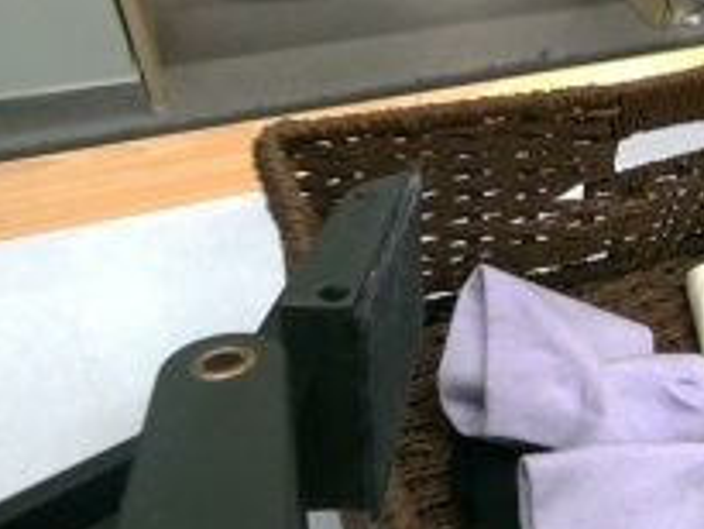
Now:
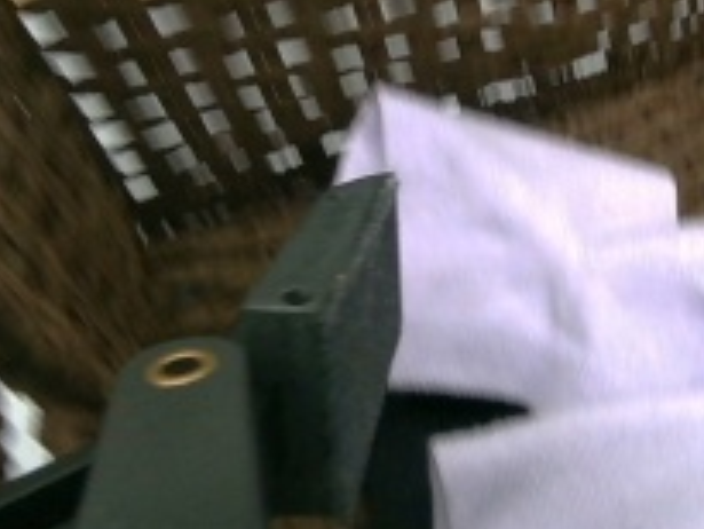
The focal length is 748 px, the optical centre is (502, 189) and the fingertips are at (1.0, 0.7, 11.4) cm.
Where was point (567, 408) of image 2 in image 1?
[593, 445]
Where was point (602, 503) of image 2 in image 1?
[614, 494]
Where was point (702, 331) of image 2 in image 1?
[668, 415]
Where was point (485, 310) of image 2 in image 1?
[543, 395]
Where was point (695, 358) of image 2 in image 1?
[664, 429]
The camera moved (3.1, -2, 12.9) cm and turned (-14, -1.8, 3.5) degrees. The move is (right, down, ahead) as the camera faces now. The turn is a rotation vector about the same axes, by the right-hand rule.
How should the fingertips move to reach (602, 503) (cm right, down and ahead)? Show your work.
In image 1: (614, 494)
Lens distortion: small
With the camera's turn undone = (614, 494) rotated by (14, 1.8, -3.5) degrees = (642, 290)
Shift in y = 290 - 503 = -213 px
Pixels from centre = 290 - 189 = 101 px
Depth = (focal length * move down - pixels from centre * move ahead) / shift = (748 * (-2) - 101 * 12.9) / (-213) = (-1496 - 1302.9) / (-213) = -2798.9 / (-213) = 13.1 cm
Right of the camera = (x - centre x) * depth / focal length = (602 - 502) * 13.1 / 748 = 1.8 cm
Down from the camera = (y - centre y) * depth / focal length = (503 - 189) * 13.1 / 748 = 5.5 cm
Offset = (right, down, depth) - fingertips = (1.8, 5.5, 13.1) - (1.0, 0.7, 11.4) = (0.8, 4.8, 1.7) cm
Between the fingers? no
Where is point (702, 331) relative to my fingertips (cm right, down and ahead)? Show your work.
In image 1: (668, 415)
Lens distortion: small
With the camera's turn undone = (668, 415) rotated by (14, 1.8, -3.5) degrees = (693, 216)
Shift in y = 216 - 331 = -115 px
Pixels from centre = 216 - 189 = 27 px
Depth = (focal length * move down - pixels from centre * move ahead) / shift = (748 * (-2) - 27 * 12.9) / (-115) = (-1496 - 348.3) / (-115) = -1844.3 / (-115) = 16.0 cm
Right of the camera = (x - centre x) * depth / focal length = (702 - 502) * 16.0 / 748 = 4.3 cm
Down from the camera = (y - centre y) * depth / focal length = (331 - 189) * 16.0 / 748 = 3.0 cm
Offset = (right, down, depth) - fingertips = (4.3, 3.0, 16.0) - (1.0, 0.7, 11.4) = (3.3, 2.3, 4.6) cm
Between the fingers? no
